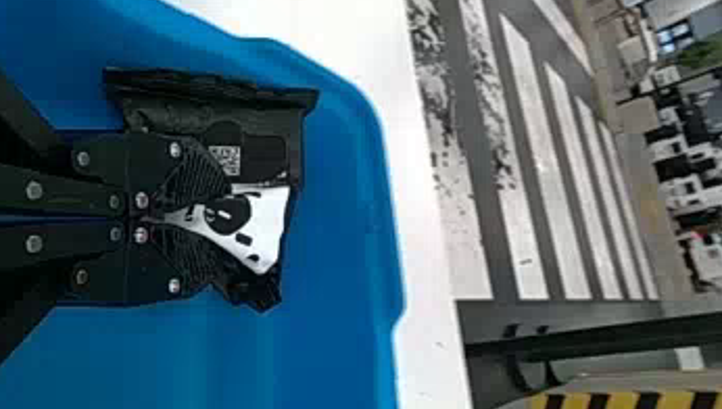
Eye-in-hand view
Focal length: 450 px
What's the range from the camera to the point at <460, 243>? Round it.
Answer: 79 in
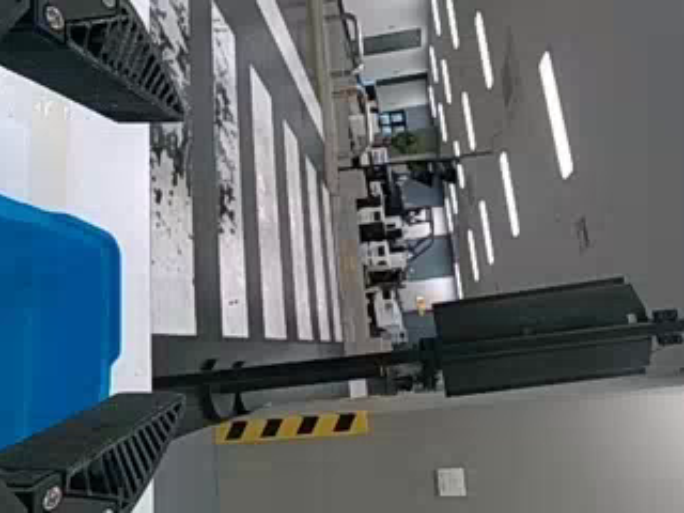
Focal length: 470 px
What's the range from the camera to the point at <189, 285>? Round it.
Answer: 92 in
